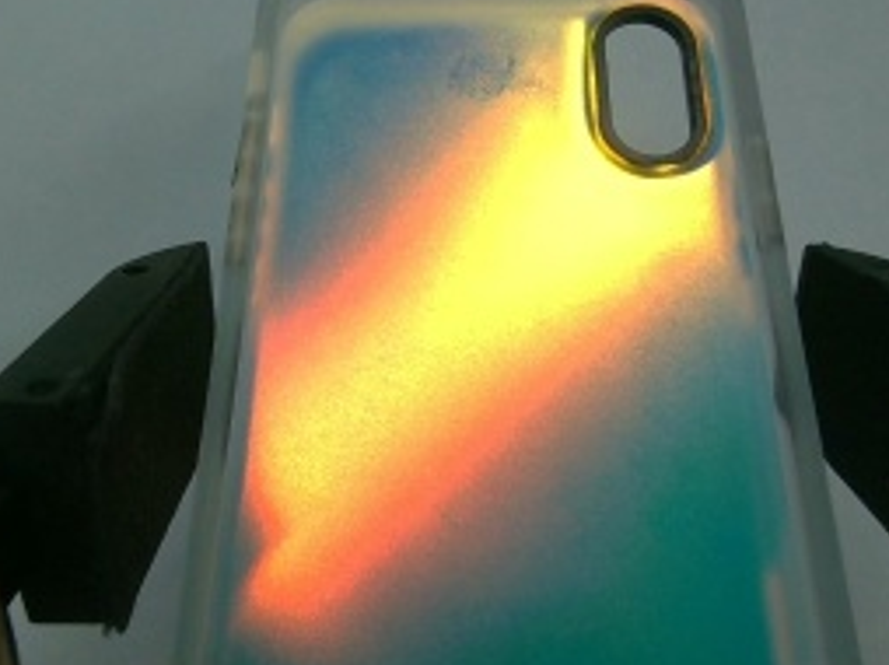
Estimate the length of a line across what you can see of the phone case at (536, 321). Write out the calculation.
True size ≈ 6.5 cm
Opposite edges: (222, 321), (792, 321)
Size in the image = 792 − 222 = 570 px
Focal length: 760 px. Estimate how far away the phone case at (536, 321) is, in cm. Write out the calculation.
Distance = focal length × true size / size in the image = 760 × 6.5 / 570 = 8.7 cm
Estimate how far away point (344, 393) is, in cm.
8.3
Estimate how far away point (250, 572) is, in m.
0.076
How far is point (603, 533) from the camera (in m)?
0.076
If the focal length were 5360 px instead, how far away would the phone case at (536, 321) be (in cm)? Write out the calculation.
Distance = focal length × true size / size in the image = 5360 × 6.5 / 570 = 61.1 cm
